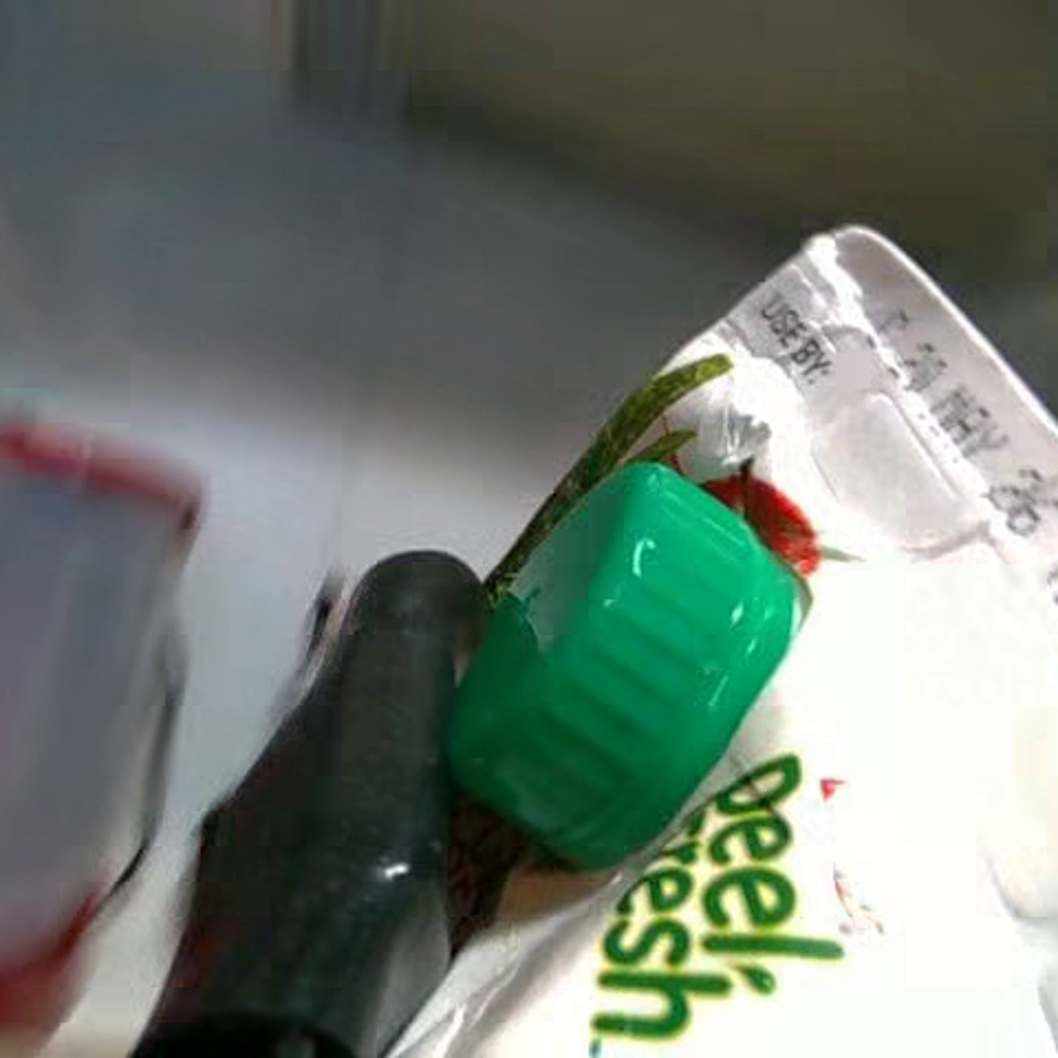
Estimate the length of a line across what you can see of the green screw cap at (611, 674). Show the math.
Actual size ~ 2.8 cm
Edge pixels: (509, 818), (728, 511)
Size in pixels = sqrt((728 - 509)**2 + (818 - 511)**2) = 377 px
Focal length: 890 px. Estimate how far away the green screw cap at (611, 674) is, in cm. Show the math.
Depth = focal length * actual size / size in pixels = 890 * 2.8 / 377 = 6.6 cm
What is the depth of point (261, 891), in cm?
6.7
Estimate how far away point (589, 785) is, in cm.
6.3
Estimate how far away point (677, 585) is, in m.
0.063
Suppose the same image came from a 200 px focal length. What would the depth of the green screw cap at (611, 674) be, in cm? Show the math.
Depth = focal length * actual size / size in pixels = 200 * 2.8 / 377 = 1.5 cm
